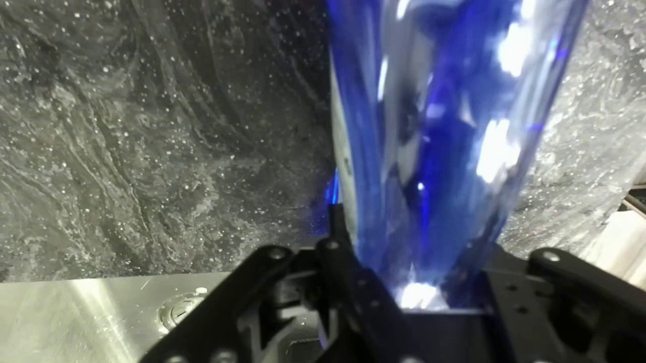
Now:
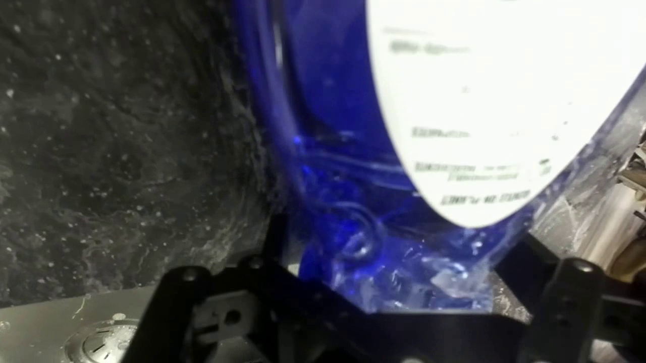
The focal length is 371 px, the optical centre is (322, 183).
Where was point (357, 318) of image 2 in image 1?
on the gripper
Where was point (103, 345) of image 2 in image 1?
[185, 311]
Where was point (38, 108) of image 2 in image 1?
[239, 169]
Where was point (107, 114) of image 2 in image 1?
[274, 173]
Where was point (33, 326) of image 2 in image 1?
[141, 295]
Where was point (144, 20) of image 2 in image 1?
[306, 128]
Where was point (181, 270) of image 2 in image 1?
on the gripper
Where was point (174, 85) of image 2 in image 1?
[314, 160]
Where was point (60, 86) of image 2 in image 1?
[253, 159]
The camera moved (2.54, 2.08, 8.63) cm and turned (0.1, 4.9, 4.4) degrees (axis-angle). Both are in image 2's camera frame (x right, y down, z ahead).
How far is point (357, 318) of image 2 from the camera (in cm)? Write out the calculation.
Same point in image 1: it moves with the camera, so can't triangulate
Estimated depth ~ 8.5 cm
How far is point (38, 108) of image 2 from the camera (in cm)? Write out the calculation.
Same point in image 1: (239, 169)
Lens distortion: small
Without the rotation = (239, 169) rotated by (-0.1, -4.9, -4.4) degrees = (204, 177)
Disparity in x = 204 - 38 = 166 px
Pixels from centre = 204 - 322 = -118 px
Depth = (focal length * move right - pixels from centre * move ahead) / disparity = (371 * 2.54 - (-118) * 8.63) / 166 = (942.34 - (-1018.34)) / 166 = 1960.68 / 166 = 11.8 cm
